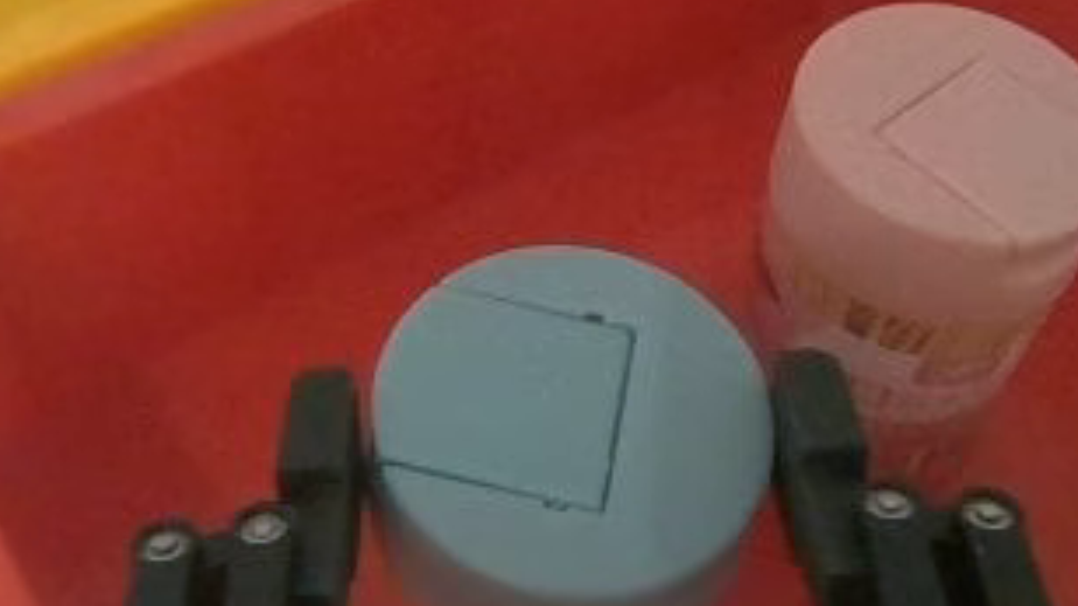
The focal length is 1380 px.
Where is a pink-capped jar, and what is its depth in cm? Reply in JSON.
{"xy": [939, 190], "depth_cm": 19.3}
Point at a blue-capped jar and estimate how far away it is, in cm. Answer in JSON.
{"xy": [572, 446], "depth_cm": 16.6}
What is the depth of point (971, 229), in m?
0.19
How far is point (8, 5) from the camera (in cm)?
32.9
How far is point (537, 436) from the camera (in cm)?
16.7
